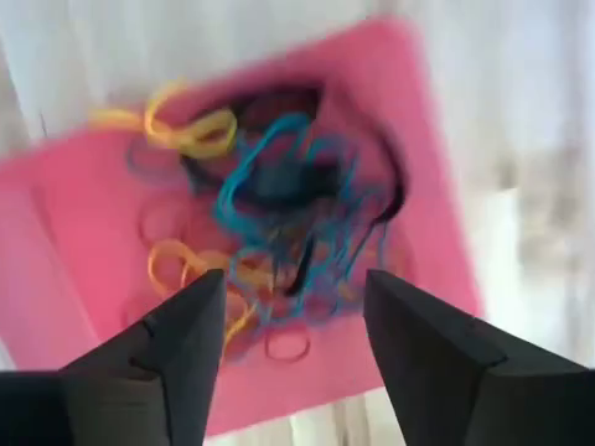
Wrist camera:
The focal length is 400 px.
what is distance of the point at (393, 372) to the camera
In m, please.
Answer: 0.092 metres
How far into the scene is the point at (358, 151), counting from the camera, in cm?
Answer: 26.0 centimetres
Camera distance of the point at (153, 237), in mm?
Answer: 264 millimetres
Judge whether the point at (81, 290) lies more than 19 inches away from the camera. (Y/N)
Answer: N
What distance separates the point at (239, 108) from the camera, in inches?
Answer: 9.7 inches
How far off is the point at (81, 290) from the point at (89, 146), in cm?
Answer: 10.1 centimetres
